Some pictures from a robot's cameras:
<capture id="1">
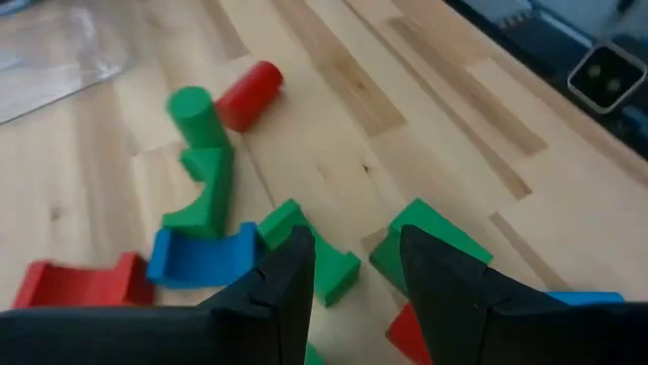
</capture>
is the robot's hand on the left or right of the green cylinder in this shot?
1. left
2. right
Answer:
2. right
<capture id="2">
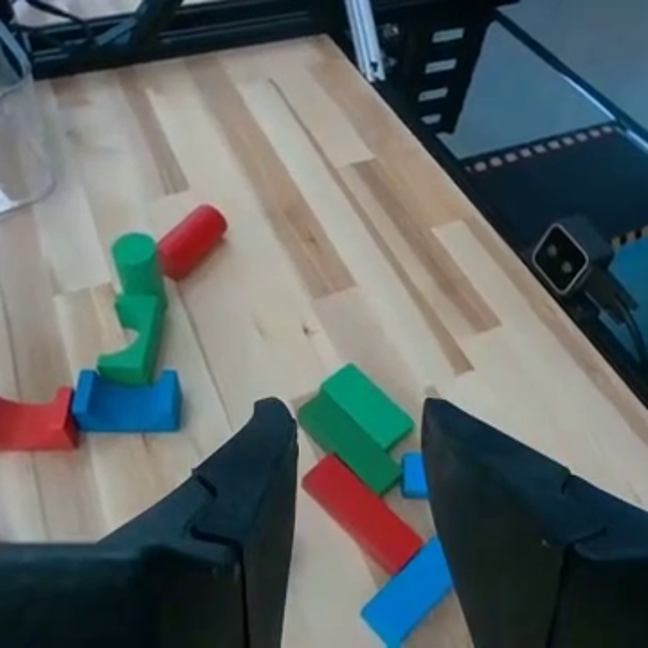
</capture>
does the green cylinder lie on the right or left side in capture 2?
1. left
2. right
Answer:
1. left
